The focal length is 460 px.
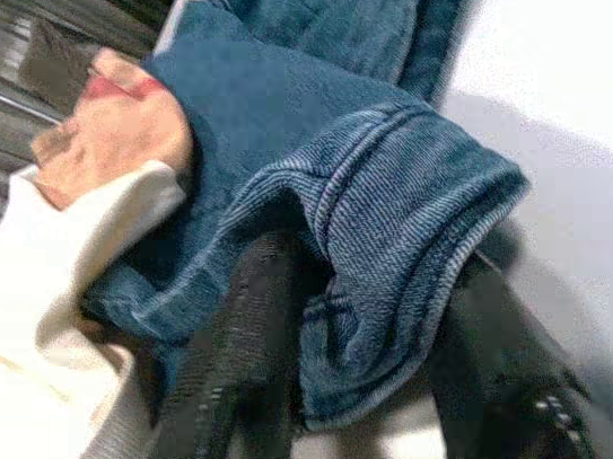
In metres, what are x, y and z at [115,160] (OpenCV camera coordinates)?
(-0.071, -0.026, 0.174)

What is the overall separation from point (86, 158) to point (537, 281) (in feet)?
0.574

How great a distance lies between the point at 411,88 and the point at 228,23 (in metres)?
0.144

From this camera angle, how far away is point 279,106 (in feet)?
0.454

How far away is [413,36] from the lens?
138mm

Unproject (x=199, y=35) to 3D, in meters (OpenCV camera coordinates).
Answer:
(-0.058, -0.105, 0.247)

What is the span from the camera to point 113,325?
13.6 centimetres

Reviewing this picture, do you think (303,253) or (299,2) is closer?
(303,253)

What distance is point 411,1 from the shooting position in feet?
0.435

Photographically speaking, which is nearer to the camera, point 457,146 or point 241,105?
point 457,146

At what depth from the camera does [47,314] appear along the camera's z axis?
126 mm

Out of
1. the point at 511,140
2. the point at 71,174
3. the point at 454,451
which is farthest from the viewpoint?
the point at 71,174

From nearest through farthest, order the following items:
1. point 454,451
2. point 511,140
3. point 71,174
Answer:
point 454,451
point 511,140
point 71,174

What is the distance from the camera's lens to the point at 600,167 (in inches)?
3.48

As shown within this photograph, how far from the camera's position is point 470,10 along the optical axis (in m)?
0.136

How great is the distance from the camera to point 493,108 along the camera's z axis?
11.6 cm

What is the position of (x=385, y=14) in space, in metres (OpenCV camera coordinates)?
(0.025, -0.069, 0.144)

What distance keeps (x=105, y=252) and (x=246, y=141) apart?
55mm

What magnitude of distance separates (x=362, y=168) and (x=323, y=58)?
11.4 centimetres

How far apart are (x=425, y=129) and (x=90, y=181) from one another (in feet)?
0.465

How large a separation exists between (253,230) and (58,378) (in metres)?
0.070

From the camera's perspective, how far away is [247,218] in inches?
3.76
